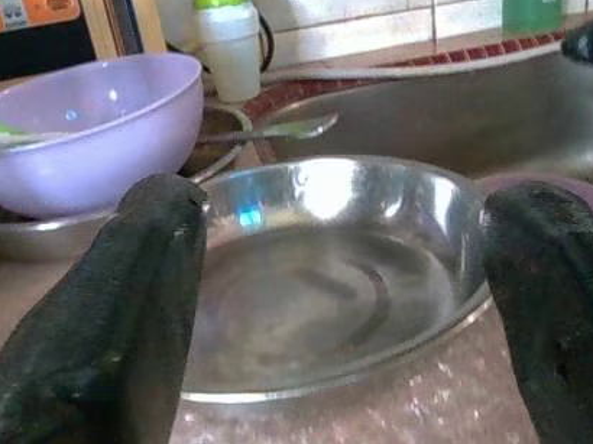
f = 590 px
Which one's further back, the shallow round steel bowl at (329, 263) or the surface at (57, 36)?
surface at (57, 36)
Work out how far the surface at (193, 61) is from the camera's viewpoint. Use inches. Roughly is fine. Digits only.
13
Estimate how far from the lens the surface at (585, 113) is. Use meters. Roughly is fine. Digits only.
0.57
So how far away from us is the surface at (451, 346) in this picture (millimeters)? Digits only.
206
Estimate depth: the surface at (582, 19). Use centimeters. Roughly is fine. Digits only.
61
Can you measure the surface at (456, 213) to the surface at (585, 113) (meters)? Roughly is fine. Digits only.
0.41
